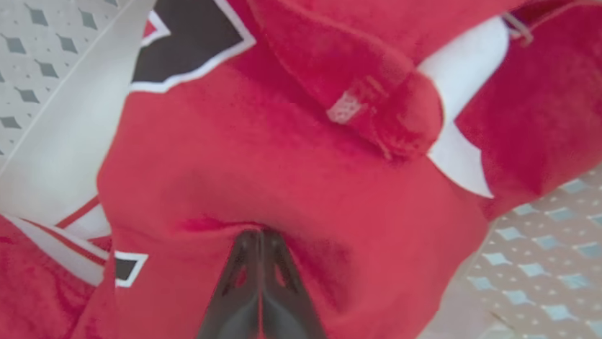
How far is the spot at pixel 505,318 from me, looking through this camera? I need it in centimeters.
12.6

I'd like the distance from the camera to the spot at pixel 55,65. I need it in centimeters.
12.5

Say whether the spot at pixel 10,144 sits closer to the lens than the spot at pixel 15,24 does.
nope

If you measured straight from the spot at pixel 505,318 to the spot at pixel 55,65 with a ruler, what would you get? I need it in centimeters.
19.0

